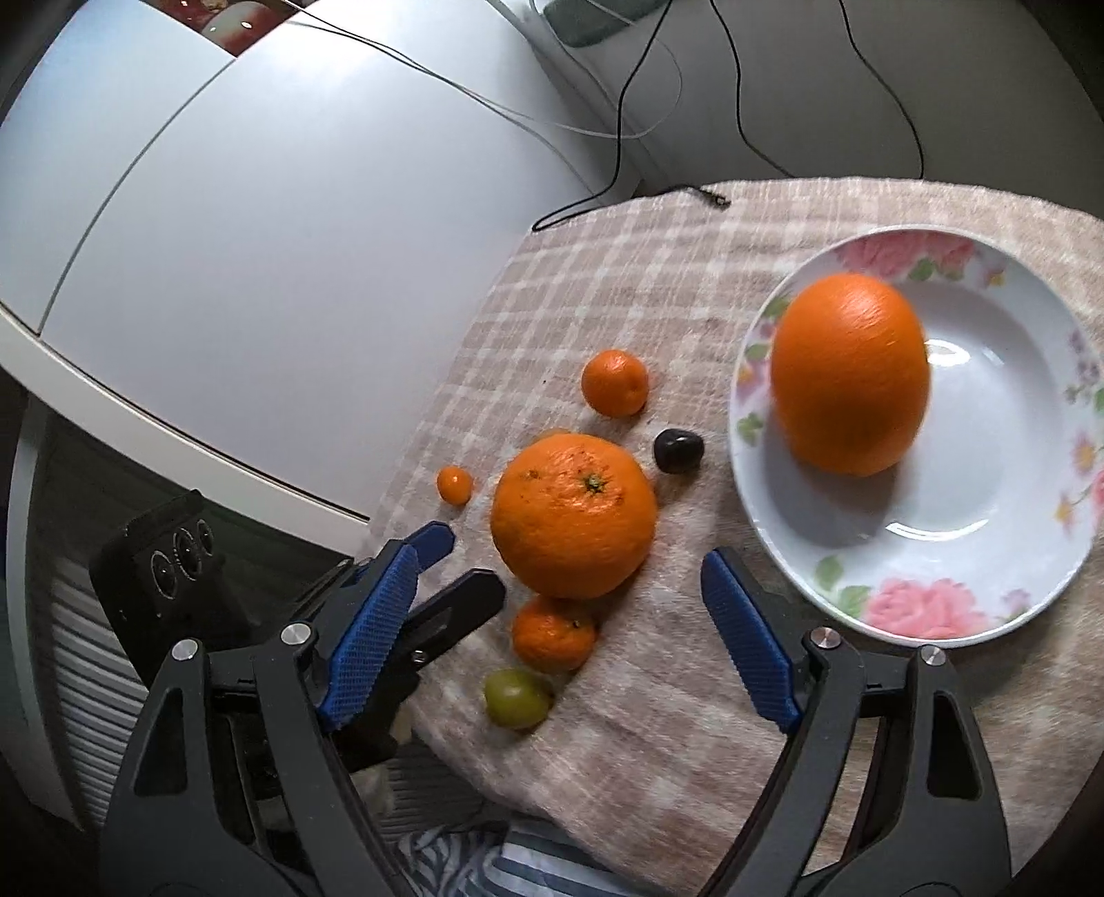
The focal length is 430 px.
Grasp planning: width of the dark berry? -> 0.9 inches
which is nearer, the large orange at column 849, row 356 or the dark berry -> the large orange
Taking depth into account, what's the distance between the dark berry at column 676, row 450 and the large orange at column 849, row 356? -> 3.7 inches
